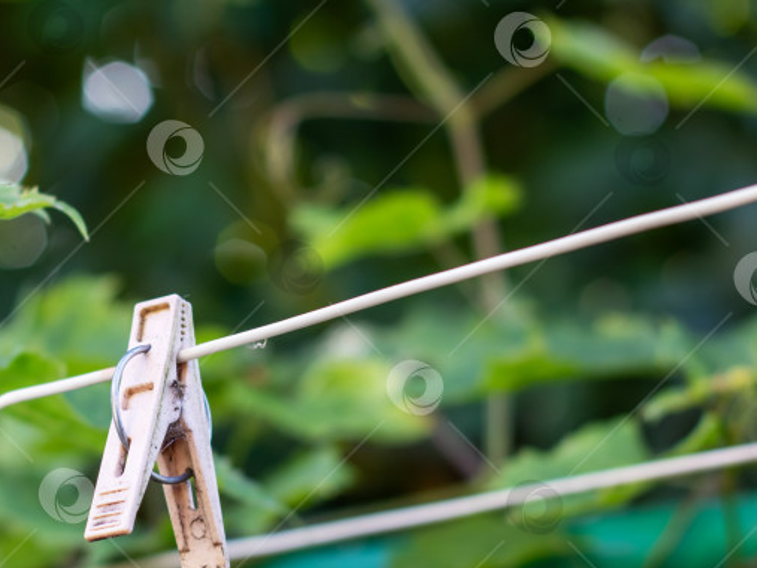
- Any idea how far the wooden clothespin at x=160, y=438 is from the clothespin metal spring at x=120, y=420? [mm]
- 11 mm
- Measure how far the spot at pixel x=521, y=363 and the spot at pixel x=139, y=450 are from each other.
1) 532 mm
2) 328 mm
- 2)
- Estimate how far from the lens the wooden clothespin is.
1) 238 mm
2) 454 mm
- 2)
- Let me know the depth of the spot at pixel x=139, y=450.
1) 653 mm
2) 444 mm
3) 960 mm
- 2)
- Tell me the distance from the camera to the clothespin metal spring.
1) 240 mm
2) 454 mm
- 2)
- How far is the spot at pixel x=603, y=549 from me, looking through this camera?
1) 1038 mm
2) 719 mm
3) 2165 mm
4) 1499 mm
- 2)
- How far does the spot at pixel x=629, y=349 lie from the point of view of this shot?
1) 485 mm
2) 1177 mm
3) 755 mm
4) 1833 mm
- 3)
